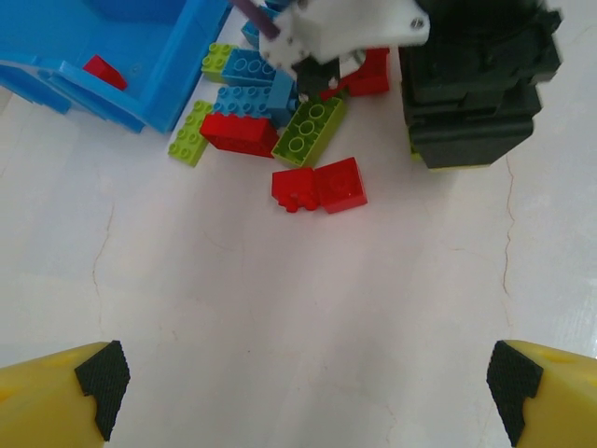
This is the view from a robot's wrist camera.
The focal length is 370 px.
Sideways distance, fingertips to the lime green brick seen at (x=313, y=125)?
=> right: 9 millimetres
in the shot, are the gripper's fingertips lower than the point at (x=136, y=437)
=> no
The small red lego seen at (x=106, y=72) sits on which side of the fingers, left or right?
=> left
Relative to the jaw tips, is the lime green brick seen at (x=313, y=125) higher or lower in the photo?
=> higher
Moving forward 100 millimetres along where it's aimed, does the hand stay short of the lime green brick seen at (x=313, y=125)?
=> yes
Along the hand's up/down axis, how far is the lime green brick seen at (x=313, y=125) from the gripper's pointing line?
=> up: 16 millimetres
